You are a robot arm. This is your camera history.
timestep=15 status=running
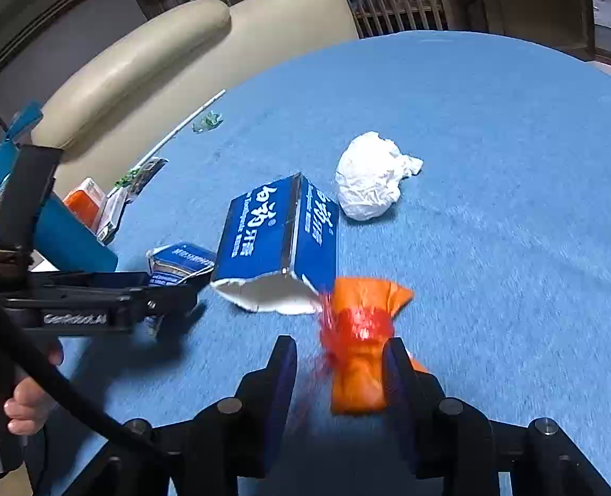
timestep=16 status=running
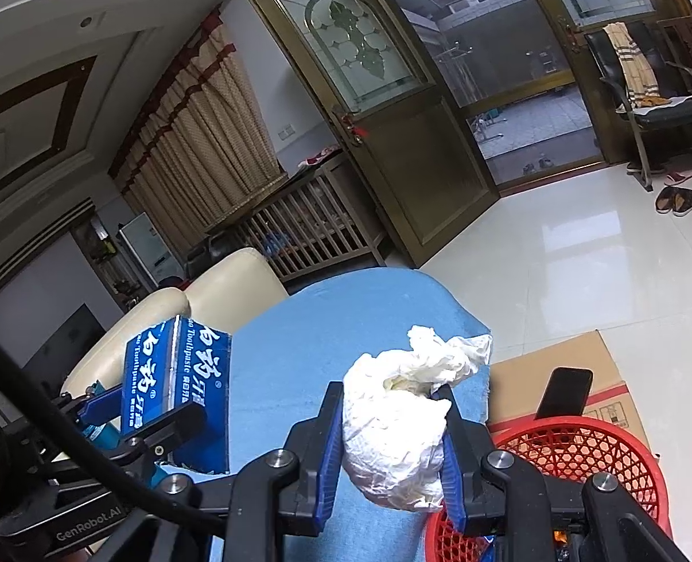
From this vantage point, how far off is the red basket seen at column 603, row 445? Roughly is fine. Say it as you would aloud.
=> Two hundred eighty-one millimetres
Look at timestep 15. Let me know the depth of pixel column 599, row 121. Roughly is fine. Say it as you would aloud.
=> One hundred ninety millimetres
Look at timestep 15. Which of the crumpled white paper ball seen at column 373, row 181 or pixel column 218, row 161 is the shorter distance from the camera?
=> The crumpled white paper ball seen at column 373, row 181
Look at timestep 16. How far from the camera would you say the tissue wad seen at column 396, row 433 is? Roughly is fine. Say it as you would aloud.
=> One hundred one millimetres
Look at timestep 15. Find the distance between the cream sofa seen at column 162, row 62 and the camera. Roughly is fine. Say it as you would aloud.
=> Five hundred ninety-six millimetres
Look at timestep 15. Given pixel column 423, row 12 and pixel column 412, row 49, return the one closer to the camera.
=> Pixel column 412, row 49
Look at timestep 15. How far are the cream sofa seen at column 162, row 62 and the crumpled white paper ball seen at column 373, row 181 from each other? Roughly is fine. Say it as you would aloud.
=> Six hundred fifty-nine millimetres
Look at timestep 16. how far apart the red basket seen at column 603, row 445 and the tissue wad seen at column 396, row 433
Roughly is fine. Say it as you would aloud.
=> Three hundred forty-nine millimetres
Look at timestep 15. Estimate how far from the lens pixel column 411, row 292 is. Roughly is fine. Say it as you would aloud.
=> One hundred seventy-two millimetres
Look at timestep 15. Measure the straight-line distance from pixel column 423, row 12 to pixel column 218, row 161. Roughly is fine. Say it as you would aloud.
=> One thousand nine hundred seventy-four millimetres
